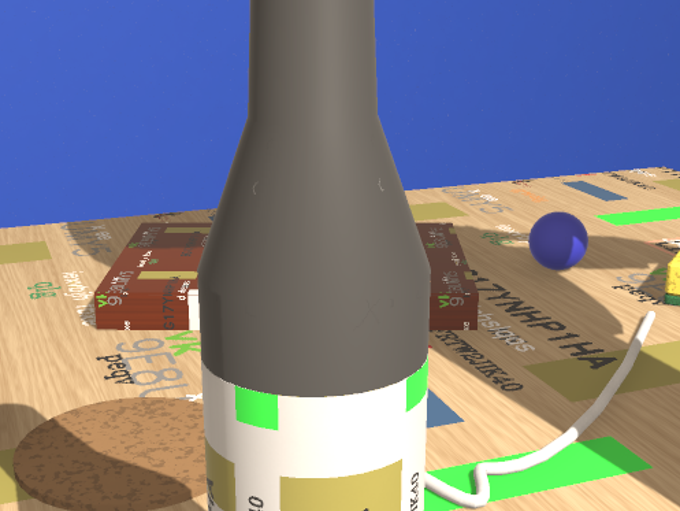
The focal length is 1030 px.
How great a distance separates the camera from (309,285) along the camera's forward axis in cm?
23.8

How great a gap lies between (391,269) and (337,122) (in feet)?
0.12

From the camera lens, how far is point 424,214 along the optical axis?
846mm

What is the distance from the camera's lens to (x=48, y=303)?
643 millimetres

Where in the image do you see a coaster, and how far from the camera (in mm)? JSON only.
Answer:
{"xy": [116, 456], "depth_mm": 446}

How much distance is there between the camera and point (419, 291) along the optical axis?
253 millimetres

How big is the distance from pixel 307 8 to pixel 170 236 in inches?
19.10

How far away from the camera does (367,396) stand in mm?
248

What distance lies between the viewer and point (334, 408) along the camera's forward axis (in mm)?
246

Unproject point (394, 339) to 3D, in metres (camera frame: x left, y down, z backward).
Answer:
(-0.013, 0.020, -0.249)

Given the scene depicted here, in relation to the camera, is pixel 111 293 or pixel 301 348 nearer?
pixel 301 348

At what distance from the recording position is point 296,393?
24.5 centimetres

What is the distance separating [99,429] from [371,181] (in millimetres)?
272

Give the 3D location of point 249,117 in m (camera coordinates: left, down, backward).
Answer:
(0.022, -0.033, -0.250)

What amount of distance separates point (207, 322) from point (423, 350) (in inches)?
2.16

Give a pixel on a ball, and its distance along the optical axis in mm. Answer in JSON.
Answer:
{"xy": [558, 240], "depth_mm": 684}

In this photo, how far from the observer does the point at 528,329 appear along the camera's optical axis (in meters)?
0.60
